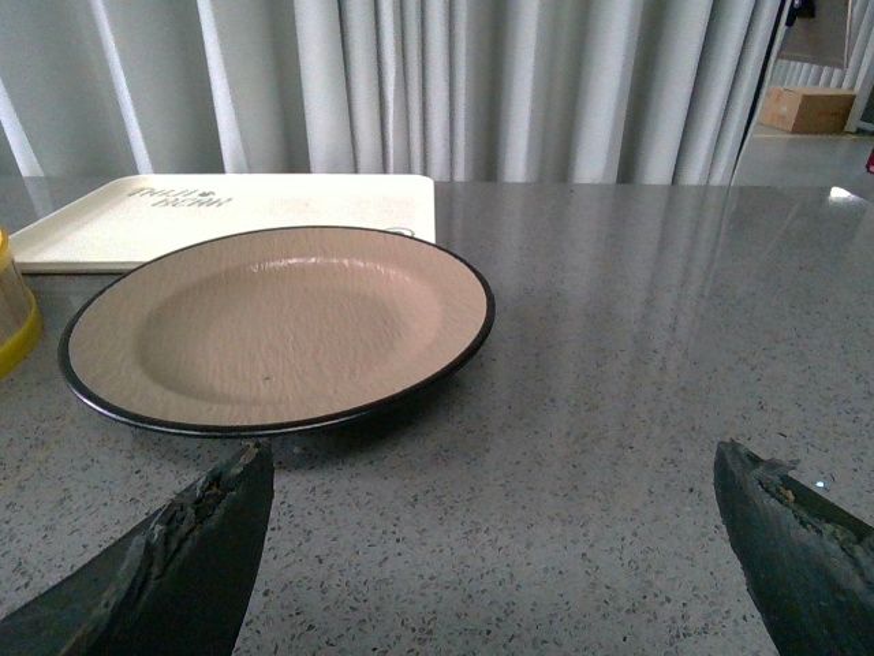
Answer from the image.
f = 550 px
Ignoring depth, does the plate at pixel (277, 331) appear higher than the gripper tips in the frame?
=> Yes.
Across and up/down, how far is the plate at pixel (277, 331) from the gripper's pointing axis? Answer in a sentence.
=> The gripper should go 10.4 cm left and 9.2 cm down.
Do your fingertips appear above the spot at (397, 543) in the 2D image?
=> Yes.
